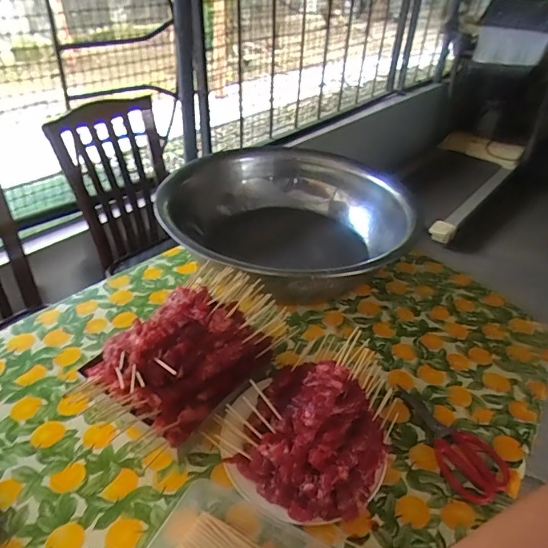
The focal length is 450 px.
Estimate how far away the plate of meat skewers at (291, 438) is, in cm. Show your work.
Endpoints: (238, 491), (392, 389)
Physical size: about 29.4 cm
Apparent size = sqrt((392 - 238)^2 + (491 - 389)^2) = 185 px
Depth = focal length * physical size / apparent size = 450 * 29.4 / 185 = 71.5 cm
